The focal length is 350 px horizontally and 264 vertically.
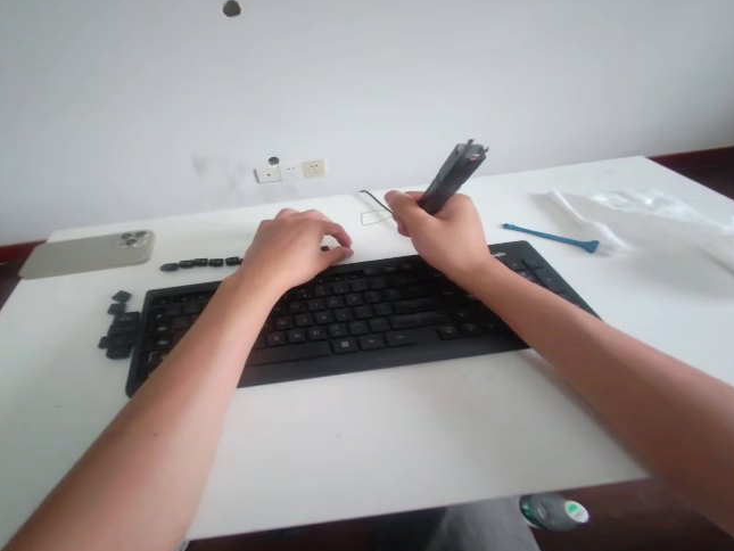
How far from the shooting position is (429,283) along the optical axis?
37.1 cm

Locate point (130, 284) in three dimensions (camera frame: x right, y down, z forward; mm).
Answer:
(-282, 15, 383)

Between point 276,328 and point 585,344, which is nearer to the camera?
point 585,344

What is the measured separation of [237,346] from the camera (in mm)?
273

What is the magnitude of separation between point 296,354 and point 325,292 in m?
0.08

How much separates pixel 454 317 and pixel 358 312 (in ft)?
0.29

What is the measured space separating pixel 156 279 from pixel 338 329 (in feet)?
0.80

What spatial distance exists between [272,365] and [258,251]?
0.451 ft

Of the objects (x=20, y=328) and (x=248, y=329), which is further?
(x=20, y=328)

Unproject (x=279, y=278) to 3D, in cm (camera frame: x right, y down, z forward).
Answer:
(-7.9, 0.4, 31.0)

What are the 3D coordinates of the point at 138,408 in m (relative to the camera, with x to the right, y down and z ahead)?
(-0.156, 0.120, 0.227)

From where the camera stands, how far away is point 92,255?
41.1 centimetres

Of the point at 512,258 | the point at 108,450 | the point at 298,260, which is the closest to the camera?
the point at 108,450

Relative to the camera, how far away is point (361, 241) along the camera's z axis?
0.45m

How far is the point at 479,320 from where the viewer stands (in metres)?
0.34

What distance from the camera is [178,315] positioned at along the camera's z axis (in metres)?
0.34

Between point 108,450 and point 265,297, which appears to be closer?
point 108,450

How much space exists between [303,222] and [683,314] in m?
0.38

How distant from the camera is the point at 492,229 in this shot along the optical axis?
0.47 meters

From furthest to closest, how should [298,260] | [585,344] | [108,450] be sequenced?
[298,260] > [585,344] > [108,450]

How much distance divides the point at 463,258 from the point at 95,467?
0.32 metres

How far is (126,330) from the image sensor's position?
32.8 cm

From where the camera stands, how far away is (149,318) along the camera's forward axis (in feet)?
1.10
